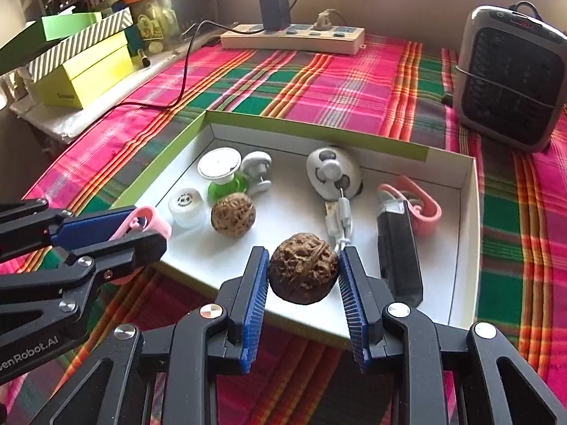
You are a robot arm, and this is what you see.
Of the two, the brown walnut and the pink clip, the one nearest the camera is the brown walnut.
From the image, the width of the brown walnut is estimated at 0.03 m.
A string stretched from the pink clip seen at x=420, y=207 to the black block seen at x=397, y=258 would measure 0.05 m.
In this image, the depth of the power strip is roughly 0.43 m.
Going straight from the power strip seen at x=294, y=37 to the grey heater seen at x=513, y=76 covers 0.34 m.
